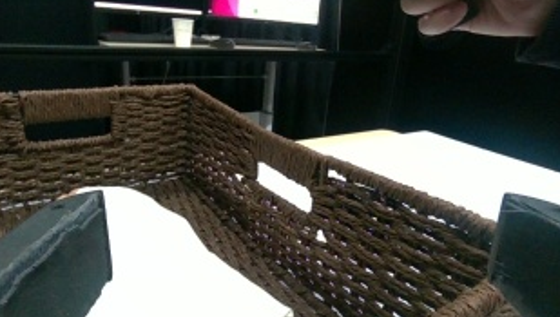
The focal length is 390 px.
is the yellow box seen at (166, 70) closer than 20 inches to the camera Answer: I can't find the yellow box in this picture.
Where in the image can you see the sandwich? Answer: I don't see any sandwich in this image.
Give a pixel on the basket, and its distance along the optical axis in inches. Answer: (386, 225), 10 inches
